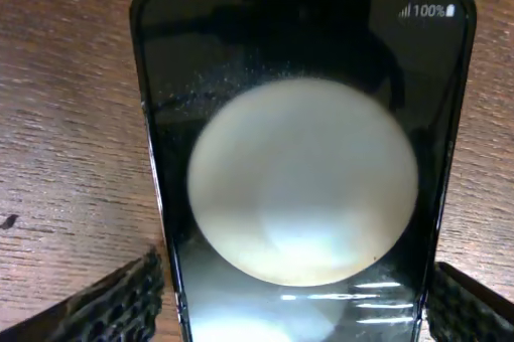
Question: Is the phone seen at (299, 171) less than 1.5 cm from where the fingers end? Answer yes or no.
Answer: No

